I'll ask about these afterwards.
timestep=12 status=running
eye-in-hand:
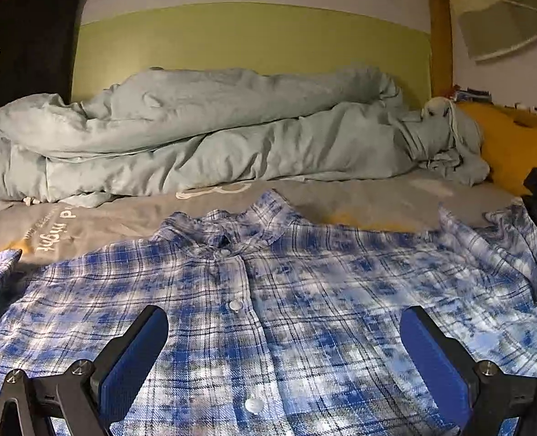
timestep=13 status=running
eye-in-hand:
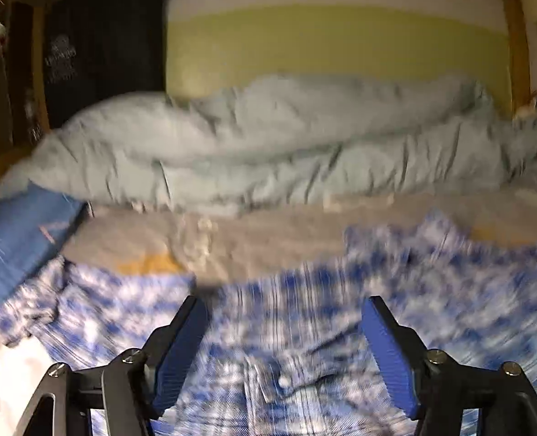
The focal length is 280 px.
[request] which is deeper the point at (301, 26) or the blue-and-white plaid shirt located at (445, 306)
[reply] It's the point at (301, 26).
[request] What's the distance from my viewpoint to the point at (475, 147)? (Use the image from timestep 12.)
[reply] Around 25.9in.
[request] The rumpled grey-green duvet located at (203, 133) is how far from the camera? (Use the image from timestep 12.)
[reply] Roughly 22.0in from the viewpoint.
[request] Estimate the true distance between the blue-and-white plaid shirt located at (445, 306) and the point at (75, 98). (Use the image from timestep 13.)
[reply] It's about 45.6in.
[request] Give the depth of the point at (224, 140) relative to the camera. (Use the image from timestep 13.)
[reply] Around 21.6in.
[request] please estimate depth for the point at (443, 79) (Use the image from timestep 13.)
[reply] 26.2in or so.
